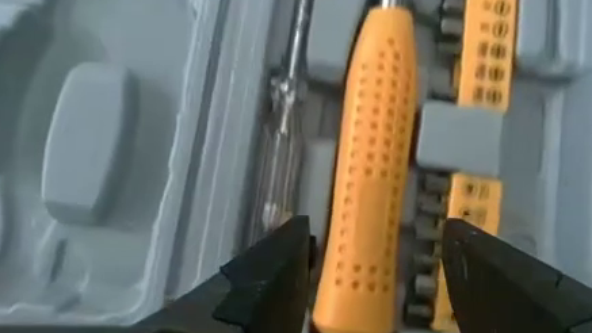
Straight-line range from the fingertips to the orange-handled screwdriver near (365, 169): 1.2 in.
